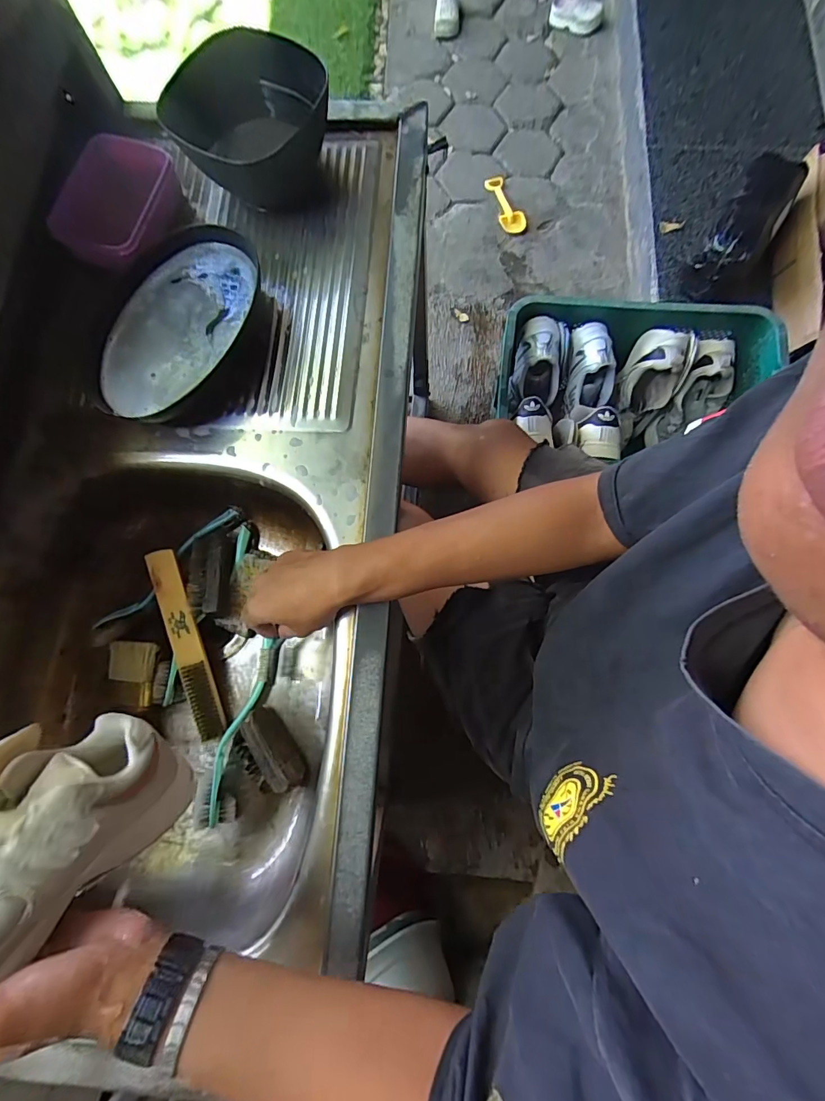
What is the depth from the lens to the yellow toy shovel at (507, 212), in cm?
138.4
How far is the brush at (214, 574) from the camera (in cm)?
54.7
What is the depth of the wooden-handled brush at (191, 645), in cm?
52.7
